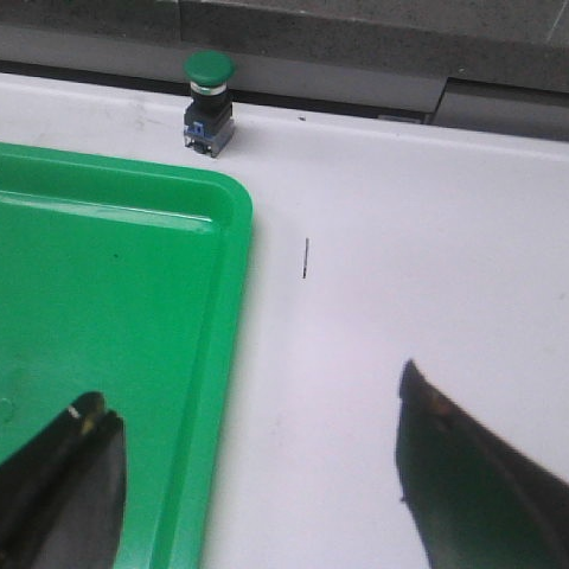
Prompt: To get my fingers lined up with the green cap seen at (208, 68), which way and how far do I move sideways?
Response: left 3.4 centimeters

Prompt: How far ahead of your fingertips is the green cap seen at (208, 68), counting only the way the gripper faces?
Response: about 36.7 centimeters

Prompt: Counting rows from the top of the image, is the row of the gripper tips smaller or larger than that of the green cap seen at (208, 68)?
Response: larger

